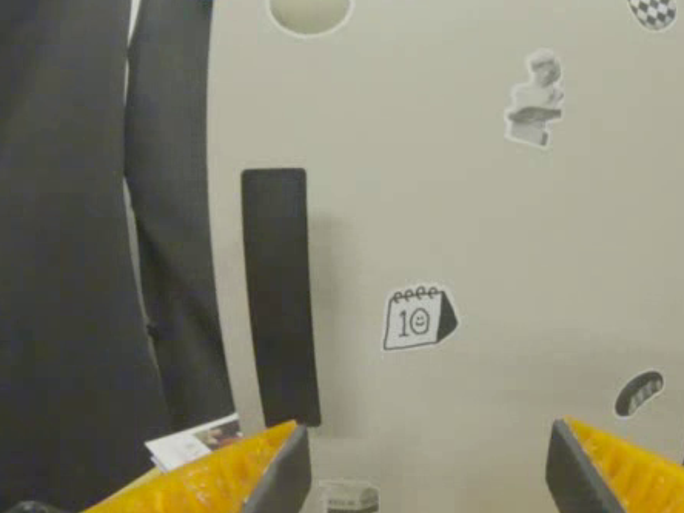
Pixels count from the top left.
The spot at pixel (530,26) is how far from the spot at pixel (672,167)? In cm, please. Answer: ~14.4 centimeters.
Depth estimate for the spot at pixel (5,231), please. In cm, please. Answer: ~86.5 centimeters.
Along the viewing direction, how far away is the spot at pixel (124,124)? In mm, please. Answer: ~1045 millimeters.
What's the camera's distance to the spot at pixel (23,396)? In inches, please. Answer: ~35.0 inches.
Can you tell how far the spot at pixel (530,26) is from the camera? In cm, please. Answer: ~24.0 centimeters.
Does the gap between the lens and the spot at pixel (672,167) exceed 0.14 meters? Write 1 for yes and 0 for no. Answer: 1
